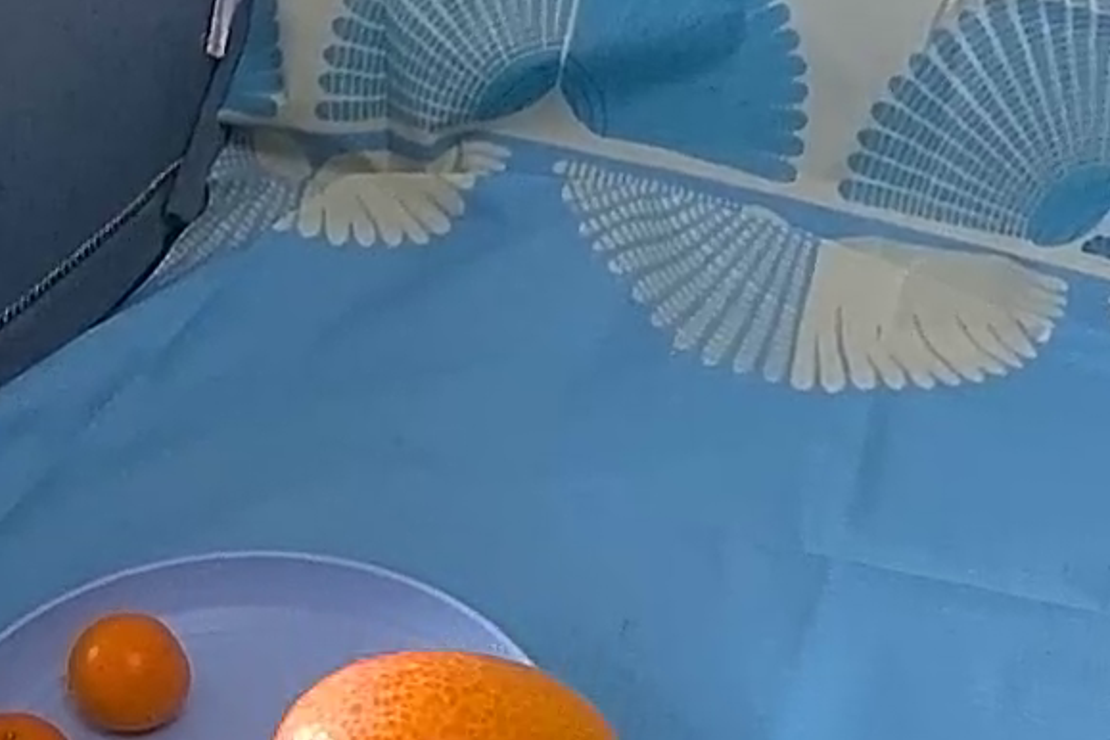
Could you tell me the width of the small fruit at [131, 673]? 1.6 inches
